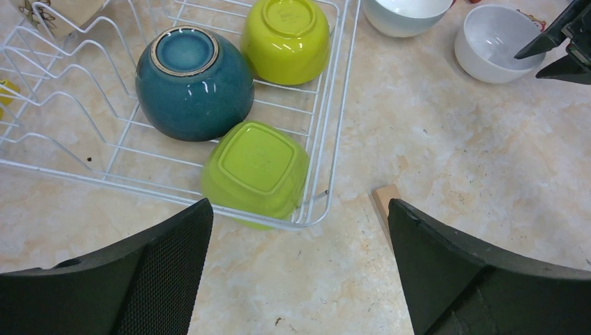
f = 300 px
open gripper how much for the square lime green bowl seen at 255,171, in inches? Best guess: 3.6 inches.
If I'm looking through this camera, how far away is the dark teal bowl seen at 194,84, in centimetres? That's 27.1 centimetres.
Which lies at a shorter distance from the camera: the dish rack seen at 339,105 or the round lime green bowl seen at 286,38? That's the round lime green bowl.
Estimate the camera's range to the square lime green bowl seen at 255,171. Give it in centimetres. Looks like 26.7 centimetres.
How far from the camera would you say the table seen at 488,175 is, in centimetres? That's 37.1 centimetres.
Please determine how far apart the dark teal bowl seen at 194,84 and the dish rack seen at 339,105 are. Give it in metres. It comes to 0.185 metres.
